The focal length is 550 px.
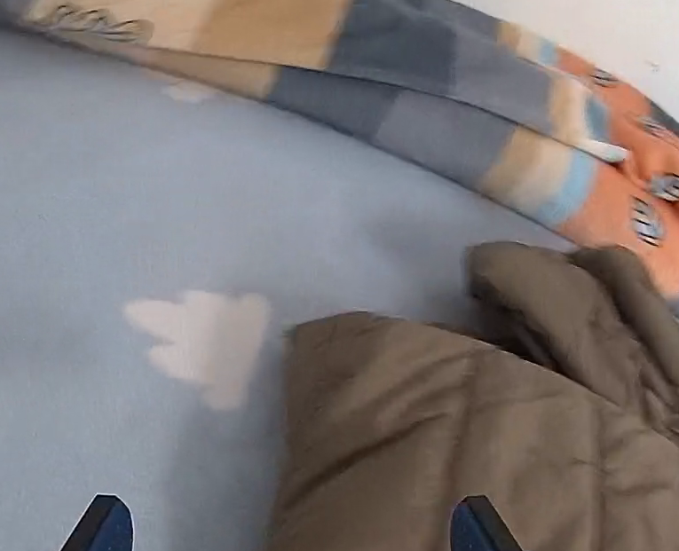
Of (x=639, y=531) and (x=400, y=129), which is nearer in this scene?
(x=639, y=531)

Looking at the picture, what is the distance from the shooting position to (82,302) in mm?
264

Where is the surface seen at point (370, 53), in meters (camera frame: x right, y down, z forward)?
(0.031, -0.202, 0.466)

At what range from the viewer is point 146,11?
1.414ft

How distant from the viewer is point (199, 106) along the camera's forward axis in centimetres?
45.8

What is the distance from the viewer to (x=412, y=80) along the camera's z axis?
0.470 m

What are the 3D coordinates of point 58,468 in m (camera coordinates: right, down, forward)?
(-0.118, 0.078, 0.196)

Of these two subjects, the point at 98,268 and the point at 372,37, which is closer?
the point at 98,268

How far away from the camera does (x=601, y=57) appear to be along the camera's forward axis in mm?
826

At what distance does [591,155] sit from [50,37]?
55.4 cm

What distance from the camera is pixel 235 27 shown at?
1.487 ft

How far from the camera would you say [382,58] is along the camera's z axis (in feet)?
1.535

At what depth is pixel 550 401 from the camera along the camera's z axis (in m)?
0.221

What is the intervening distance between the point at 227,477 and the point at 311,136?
34.0 centimetres

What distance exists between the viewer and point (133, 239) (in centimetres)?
31.2

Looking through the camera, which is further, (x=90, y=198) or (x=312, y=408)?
(x=90, y=198)

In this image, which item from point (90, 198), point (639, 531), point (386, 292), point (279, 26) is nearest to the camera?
point (639, 531)

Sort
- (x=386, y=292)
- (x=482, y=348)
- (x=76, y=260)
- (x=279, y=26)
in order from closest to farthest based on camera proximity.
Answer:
(x=482, y=348)
(x=76, y=260)
(x=386, y=292)
(x=279, y=26)

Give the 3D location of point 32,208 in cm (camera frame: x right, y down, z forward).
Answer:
(-18.7, -4.8, 29.8)

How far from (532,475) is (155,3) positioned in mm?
467

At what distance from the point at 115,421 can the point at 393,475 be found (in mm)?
127

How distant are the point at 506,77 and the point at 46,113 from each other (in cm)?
41.2

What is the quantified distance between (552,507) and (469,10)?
78.2 cm
